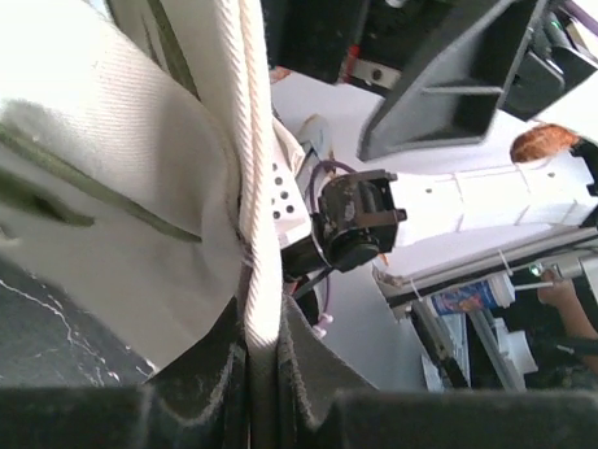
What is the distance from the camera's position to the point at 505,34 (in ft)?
0.71

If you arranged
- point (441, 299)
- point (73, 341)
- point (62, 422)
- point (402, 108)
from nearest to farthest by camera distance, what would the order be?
point (62, 422), point (402, 108), point (73, 341), point (441, 299)

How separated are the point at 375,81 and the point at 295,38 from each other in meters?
0.05

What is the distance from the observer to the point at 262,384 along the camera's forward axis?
10.7 cm

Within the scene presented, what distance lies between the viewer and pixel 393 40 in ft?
0.86

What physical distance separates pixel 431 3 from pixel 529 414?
24.5 cm

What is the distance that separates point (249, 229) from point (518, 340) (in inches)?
57.72

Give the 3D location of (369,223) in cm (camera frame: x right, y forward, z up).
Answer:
(6.7, 50.0, 0.0)

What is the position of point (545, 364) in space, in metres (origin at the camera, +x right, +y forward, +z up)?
(0.652, 1.371, -0.371)

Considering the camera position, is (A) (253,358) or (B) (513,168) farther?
(B) (513,168)

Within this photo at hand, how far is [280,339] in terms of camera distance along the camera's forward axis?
106 millimetres

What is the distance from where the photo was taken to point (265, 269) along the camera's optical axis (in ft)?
0.35

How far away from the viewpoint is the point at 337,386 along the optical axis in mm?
81

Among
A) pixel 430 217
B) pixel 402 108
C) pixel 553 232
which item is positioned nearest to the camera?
pixel 402 108

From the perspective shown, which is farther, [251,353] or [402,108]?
[402,108]

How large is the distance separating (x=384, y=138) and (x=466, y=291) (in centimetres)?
81.9

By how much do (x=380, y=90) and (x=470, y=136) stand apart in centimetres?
6.1

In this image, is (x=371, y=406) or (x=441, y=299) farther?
(x=441, y=299)

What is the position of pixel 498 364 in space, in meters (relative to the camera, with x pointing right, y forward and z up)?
(0.532, 1.376, -0.373)

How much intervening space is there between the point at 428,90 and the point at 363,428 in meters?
0.18

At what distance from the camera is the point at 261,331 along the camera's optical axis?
10.6 cm

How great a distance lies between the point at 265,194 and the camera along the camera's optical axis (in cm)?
10.5

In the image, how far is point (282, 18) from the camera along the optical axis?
26.5 cm
